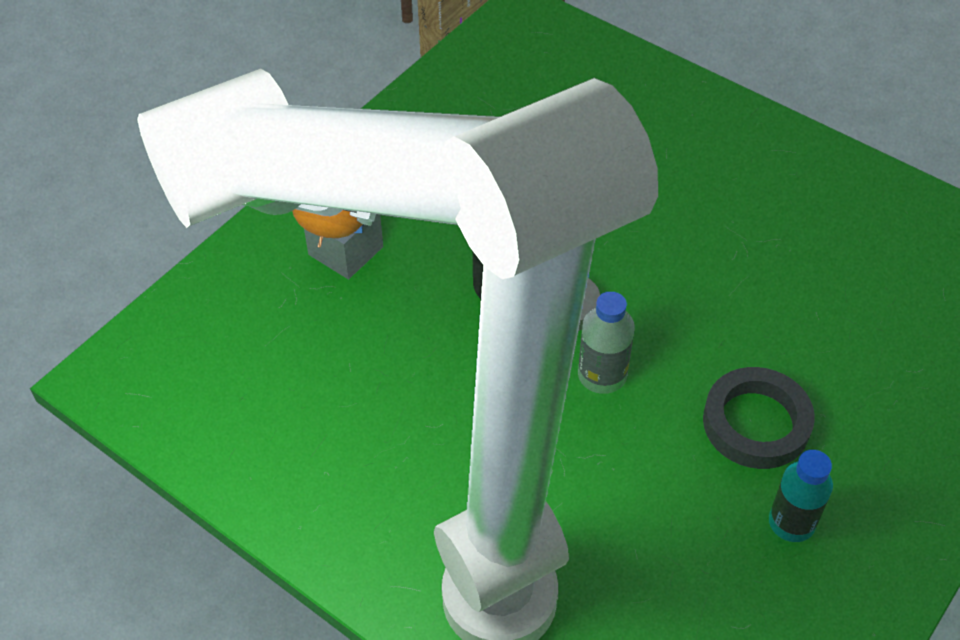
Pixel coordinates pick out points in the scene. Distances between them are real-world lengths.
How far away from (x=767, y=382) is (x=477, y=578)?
432 millimetres

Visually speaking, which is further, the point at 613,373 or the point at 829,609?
the point at 613,373

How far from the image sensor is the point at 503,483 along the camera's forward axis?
955mm

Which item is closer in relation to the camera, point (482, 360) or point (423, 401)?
point (482, 360)

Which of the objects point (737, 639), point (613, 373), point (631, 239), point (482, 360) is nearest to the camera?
point (482, 360)

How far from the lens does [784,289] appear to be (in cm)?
144.9

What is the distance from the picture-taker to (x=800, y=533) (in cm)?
123.9

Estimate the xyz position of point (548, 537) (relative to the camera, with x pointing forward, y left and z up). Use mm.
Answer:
(1099, -59, -188)

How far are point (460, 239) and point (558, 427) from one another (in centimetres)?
60.4

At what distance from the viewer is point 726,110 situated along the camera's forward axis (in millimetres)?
1628

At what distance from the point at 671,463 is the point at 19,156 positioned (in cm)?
207.3

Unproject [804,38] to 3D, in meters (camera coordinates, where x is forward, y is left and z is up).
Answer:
(3.122, -0.798, 0.693)

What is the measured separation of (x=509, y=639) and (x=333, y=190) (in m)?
0.543

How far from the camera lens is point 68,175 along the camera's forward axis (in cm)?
284.6

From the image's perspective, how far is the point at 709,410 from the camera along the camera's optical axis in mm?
1320

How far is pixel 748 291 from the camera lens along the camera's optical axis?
144.7 centimetres

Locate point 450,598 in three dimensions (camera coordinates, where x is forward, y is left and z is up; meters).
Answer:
(1.181, 0.027, -0.259)

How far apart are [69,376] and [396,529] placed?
40.8 centimetres

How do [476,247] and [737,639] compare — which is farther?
[737,639]

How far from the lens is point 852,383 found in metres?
1.369

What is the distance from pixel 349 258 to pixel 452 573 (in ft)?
1.440

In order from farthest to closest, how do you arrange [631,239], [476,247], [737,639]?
1. [631,239]
2. [737,639]
3. [476,247]

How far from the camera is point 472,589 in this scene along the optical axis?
1.093m
